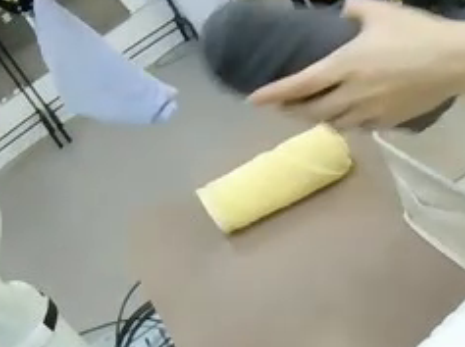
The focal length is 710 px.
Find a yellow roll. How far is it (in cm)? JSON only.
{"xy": [312, 159], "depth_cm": 96.8}
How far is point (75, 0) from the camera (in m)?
3.859
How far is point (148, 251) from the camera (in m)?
1.101
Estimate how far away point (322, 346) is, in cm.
80.1
